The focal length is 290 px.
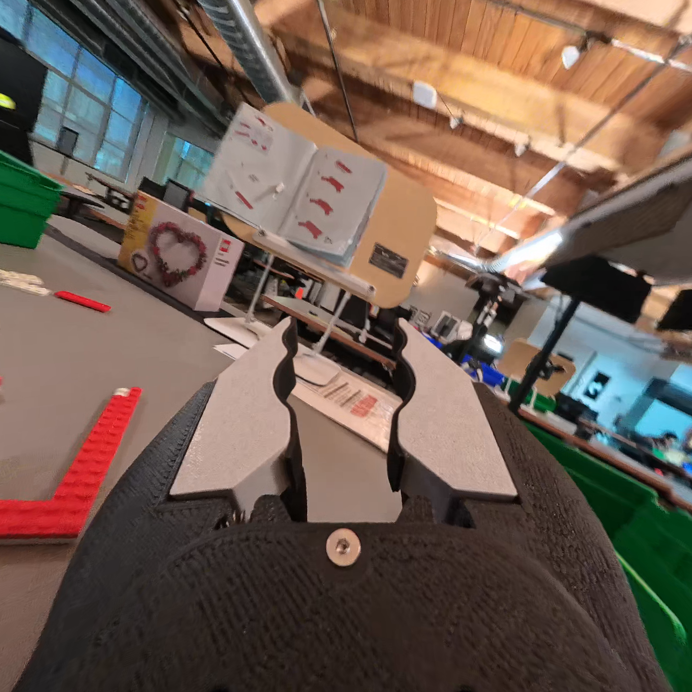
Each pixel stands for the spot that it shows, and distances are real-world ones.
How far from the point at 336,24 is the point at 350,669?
454.2 cm

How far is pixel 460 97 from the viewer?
2.889 metres

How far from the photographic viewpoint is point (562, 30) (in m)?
2.274

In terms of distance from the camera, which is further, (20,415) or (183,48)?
(183,48)

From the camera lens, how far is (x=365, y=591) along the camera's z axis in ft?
0.147

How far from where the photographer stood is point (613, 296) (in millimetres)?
499

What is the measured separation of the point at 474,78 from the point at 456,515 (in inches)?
158.83

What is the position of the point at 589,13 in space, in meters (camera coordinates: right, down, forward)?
(1.760, -2.398, 2.096)

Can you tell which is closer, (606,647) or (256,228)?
(606,647)

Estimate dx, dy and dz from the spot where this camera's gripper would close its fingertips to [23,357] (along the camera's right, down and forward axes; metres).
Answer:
(-0.240, 0.022, 0.063)

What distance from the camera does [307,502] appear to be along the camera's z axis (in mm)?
213

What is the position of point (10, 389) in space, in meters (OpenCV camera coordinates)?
(-0.214, 0.028, 0.185)

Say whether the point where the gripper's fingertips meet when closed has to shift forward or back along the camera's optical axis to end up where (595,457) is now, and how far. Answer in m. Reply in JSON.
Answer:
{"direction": "forward", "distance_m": 1.455}

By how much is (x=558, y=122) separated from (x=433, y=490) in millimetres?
3982

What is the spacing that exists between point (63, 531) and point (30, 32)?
8.407 metres

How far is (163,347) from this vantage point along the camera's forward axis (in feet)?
1.079

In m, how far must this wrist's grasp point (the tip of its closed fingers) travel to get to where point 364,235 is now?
0.393

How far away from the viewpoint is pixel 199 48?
14.900 ft

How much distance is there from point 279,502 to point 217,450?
0.86 inches

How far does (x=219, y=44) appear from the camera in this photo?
14.673 feet

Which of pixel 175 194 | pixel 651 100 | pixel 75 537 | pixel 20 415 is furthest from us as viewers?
pixel 175 194

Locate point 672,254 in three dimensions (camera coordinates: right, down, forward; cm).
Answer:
(43.9, -12.2, 39.0)

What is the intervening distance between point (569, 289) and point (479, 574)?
1.984 feet

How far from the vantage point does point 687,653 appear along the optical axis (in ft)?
0.732

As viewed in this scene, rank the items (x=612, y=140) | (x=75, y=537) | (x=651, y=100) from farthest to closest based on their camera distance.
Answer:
(x=612, y=140)
(x=651, y=100)
(x=75, y=537)

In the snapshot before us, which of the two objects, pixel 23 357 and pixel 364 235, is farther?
pixel 364 235

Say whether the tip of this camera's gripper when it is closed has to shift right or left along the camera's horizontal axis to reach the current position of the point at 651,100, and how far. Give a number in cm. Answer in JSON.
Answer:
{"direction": "right", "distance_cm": 256.8}
